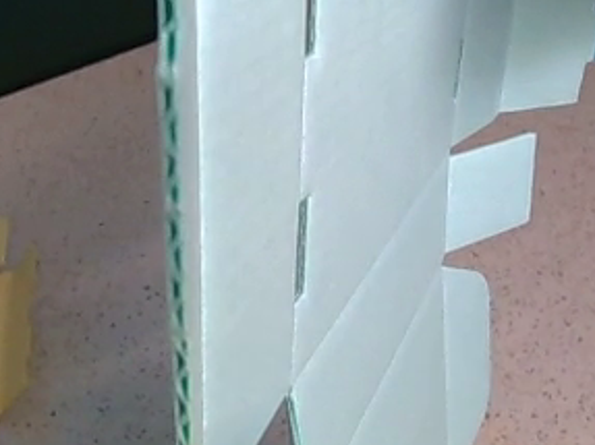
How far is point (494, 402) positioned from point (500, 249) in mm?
133

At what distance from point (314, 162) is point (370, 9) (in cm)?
3.5

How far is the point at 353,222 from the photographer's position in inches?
6.32

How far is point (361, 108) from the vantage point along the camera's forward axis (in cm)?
15.0

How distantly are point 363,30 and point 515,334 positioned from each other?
1.410 feet

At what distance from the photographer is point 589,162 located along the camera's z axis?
0.68m

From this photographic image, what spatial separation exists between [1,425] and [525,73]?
336mm

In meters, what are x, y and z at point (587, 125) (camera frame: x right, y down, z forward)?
(0.241, -0.082, 0.715)

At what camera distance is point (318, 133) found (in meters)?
0.13

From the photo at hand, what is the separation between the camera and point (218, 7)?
8.2cm

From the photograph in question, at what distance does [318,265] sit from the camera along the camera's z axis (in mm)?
140

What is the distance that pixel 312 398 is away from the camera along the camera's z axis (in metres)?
0.15

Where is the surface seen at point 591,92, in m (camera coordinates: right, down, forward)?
(0.257, -0.116, 0.753)

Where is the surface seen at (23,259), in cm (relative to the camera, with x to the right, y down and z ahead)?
(-18.7, 2.6, 53.3)

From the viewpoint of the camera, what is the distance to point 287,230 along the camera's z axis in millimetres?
119

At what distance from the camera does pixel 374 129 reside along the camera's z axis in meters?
0.16
